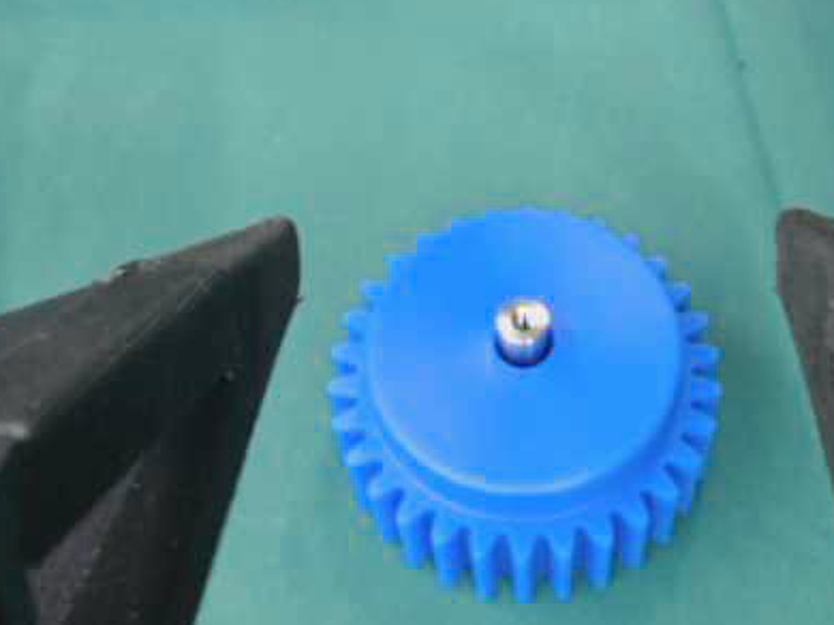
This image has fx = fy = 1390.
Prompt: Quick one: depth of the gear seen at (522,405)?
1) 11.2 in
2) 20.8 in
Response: 1) 11.2 in

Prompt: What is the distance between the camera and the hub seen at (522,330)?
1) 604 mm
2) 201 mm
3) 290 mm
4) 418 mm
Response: 3) 290 mm

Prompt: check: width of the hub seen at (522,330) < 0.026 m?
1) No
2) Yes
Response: 2) Yes

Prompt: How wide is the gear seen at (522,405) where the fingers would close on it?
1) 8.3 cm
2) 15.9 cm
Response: 1) 8.3 cm

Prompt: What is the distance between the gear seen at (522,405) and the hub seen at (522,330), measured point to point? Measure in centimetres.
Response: 1.6 cm.

